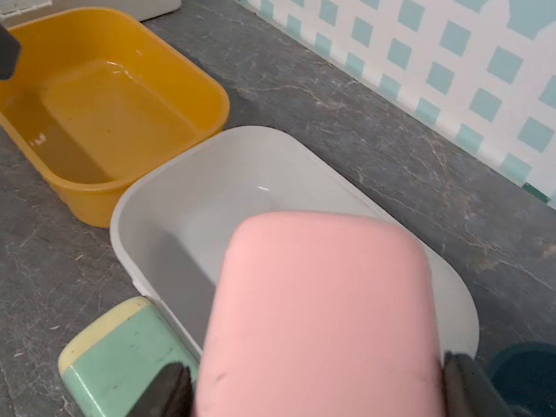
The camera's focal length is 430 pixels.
The held pink sharpener near (319, 311) and the spot at (521, 13) are 42 cm apart.
The depth of the held pink sharpener near (319, 311) is 10 cm.
The camera sees the spot at (182, 378) at a depth of 10 cm.
Measured from the camera, the spot at (521, 13) is 39 cm away.
